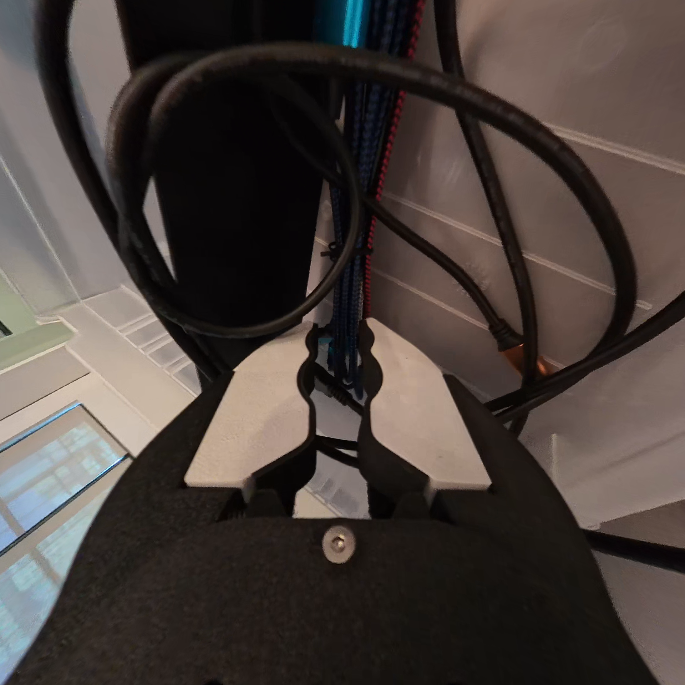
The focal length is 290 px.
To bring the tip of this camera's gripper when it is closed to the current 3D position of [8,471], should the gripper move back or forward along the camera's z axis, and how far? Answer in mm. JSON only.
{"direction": "forward", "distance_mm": 1973}

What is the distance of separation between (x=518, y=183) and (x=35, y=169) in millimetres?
226

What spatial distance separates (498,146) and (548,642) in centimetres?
12.1

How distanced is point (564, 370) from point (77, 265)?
26.5cm

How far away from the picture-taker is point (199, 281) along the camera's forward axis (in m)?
0.10

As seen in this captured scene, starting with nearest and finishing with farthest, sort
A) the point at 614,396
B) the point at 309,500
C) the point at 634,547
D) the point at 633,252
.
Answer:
the point at 634,547 < the point at 633,252 < the point at 614,396 < the point at 309,500

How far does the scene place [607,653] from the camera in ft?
0.14

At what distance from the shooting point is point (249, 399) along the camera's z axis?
0.274 ft

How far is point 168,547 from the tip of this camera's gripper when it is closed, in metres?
0.11

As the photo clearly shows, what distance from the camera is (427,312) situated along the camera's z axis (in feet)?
0.46

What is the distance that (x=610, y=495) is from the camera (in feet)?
0.28

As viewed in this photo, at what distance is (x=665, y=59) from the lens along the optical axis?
0.226 ft

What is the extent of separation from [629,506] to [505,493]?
0.05 meters

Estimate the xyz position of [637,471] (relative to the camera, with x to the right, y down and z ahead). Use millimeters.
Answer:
(82, 36, 80)

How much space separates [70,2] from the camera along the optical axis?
0.165 ft

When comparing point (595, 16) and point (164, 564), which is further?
point (595, 16)

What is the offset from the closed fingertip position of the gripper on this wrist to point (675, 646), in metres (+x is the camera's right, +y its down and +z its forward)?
(0.194, 0.184, 0.022)

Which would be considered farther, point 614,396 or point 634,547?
point 614,396

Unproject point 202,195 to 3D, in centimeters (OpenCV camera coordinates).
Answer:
(-4.2, -4.4, 8.6)

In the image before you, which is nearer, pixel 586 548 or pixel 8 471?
pixel 586 548

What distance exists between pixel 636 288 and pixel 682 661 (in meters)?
0.25

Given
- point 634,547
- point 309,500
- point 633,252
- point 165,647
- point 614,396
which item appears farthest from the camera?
point 309,500

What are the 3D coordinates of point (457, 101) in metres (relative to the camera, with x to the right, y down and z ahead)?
(0.023, -0.048, 0.058)

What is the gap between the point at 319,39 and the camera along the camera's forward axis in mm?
76

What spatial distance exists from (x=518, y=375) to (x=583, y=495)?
0.05m

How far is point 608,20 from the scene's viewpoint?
0.07 metres

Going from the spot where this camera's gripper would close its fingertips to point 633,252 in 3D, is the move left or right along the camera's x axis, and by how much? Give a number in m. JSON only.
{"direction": "right", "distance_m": 0.092}
